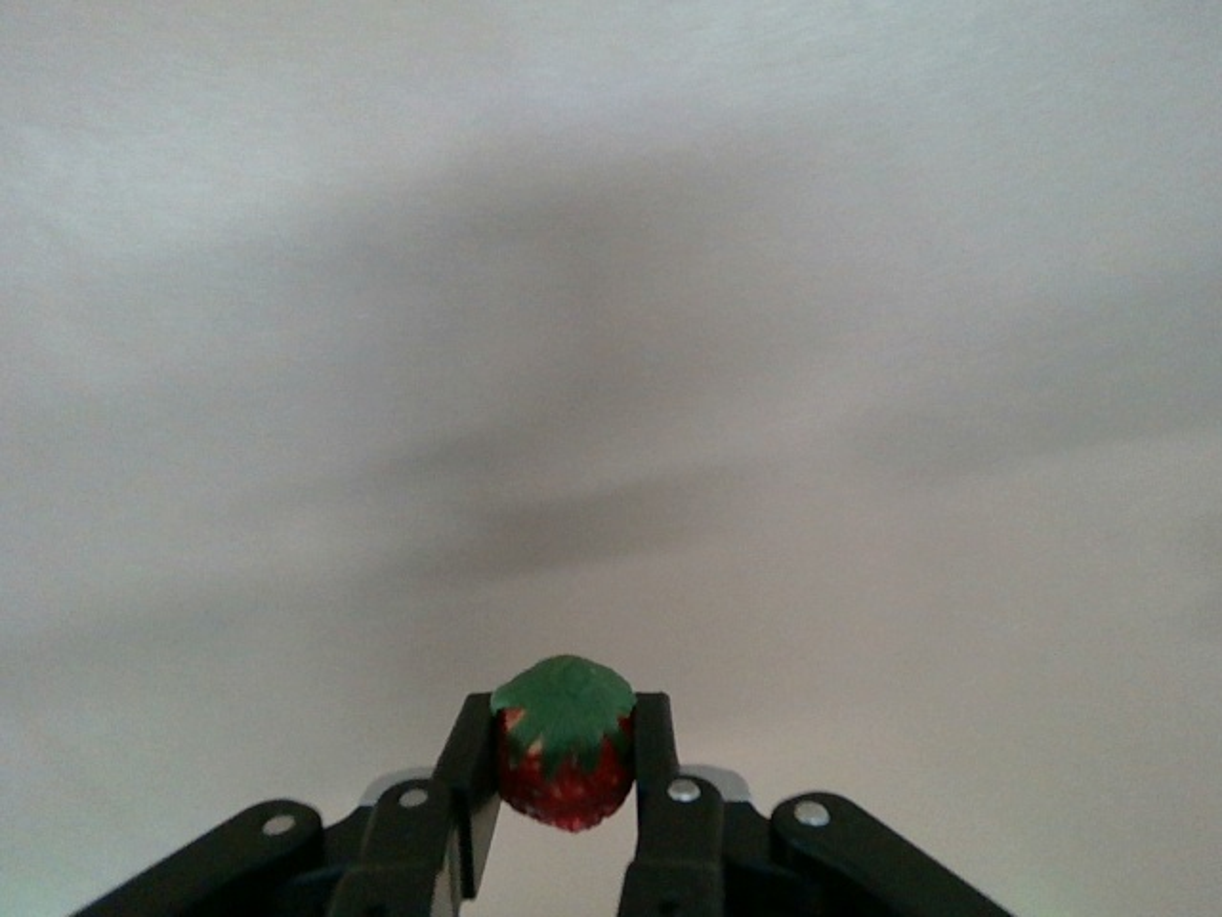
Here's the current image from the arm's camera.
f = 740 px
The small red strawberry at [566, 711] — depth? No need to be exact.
roughly 14 cm

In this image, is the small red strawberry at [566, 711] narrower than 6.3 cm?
yes

